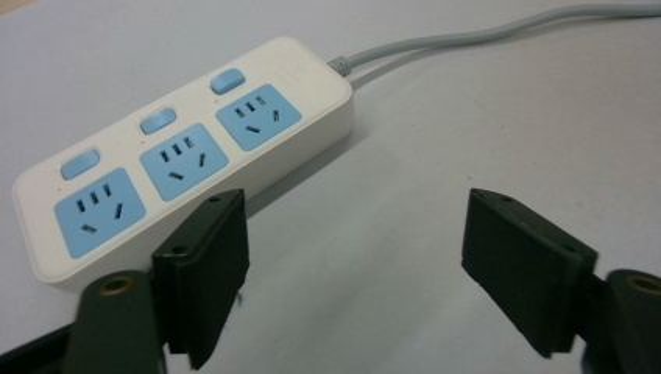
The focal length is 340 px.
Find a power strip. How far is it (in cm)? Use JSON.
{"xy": [187, 147], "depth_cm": 16.5}
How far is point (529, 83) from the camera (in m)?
0.21
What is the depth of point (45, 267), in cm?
13.8
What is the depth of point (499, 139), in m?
0.19
